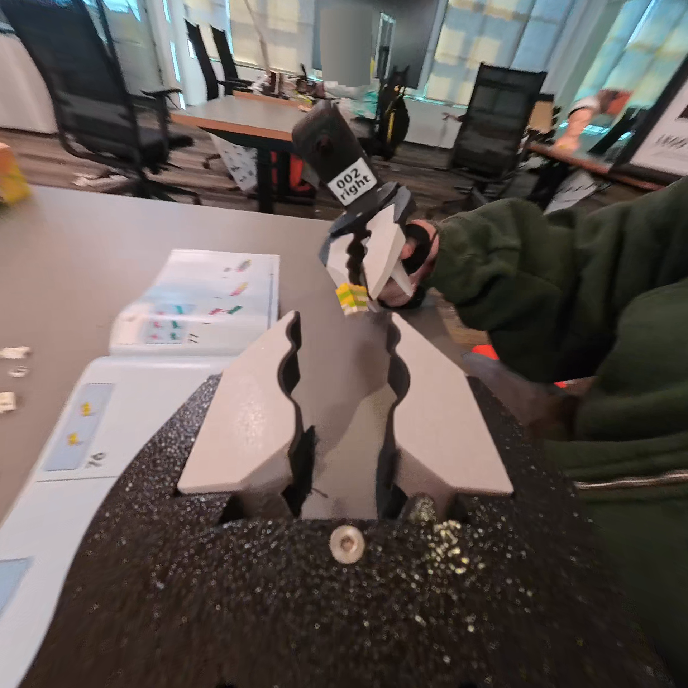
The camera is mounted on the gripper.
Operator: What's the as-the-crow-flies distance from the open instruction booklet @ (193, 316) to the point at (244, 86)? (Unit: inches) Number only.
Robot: 120.5
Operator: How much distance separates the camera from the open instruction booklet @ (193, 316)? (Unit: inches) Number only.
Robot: 9.9
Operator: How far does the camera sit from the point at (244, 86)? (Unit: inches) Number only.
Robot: 93.5
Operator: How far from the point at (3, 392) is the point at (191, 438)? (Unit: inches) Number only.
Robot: 8.8
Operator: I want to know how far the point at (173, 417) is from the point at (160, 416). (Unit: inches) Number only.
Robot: 5.4
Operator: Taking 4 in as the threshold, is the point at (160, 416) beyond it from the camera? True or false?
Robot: True.
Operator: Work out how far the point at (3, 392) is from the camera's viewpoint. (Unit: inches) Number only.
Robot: 7.6
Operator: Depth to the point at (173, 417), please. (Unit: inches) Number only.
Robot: 3.1
